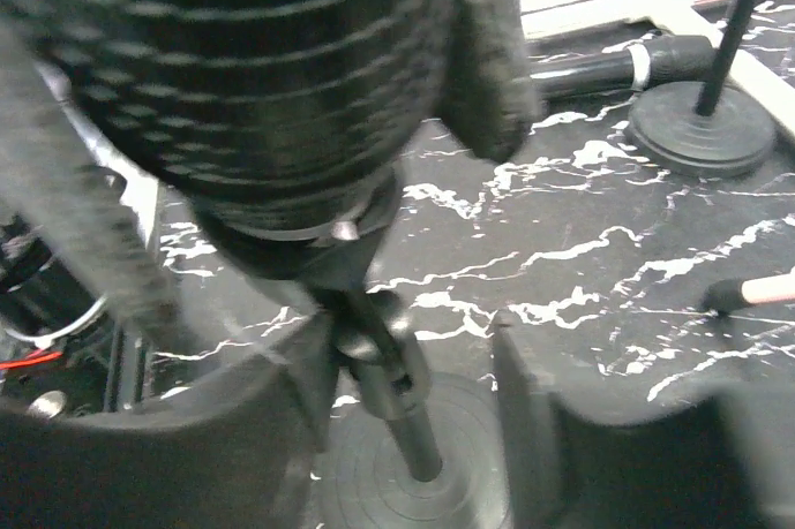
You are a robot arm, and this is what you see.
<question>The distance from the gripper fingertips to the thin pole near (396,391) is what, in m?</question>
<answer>0.023 metres.</answer>
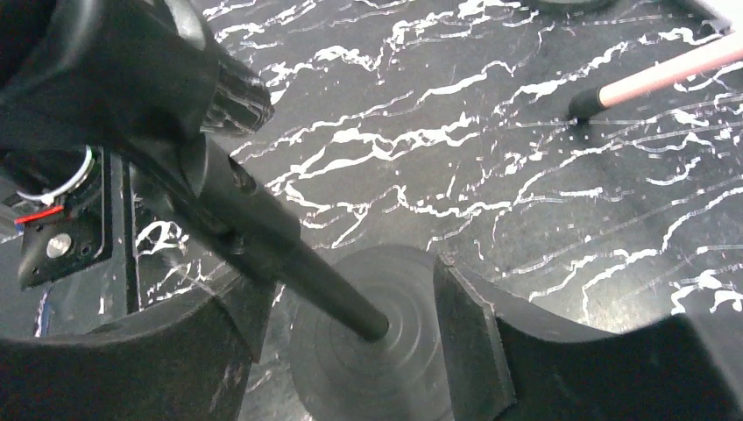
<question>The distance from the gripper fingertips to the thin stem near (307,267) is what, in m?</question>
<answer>0.020 metres.</answer>
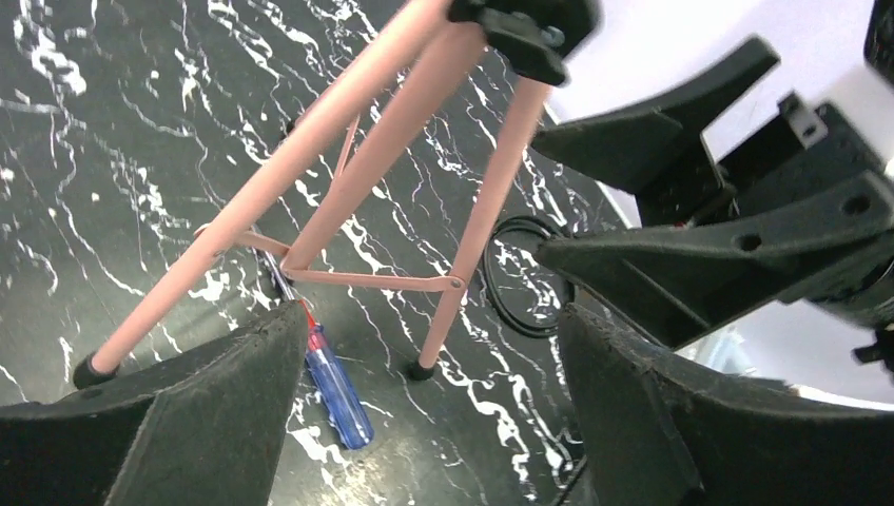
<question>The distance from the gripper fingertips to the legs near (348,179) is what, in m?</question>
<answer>0.123 metres.</answer>
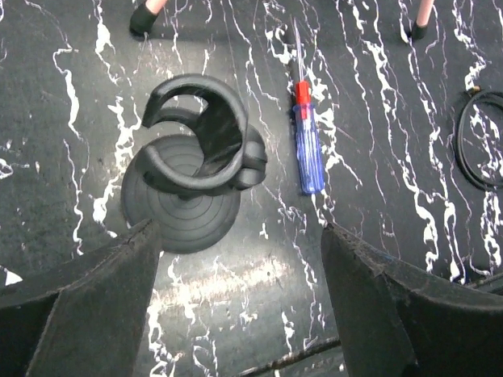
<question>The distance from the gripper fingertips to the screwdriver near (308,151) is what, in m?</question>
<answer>0.239 metres.</answer>
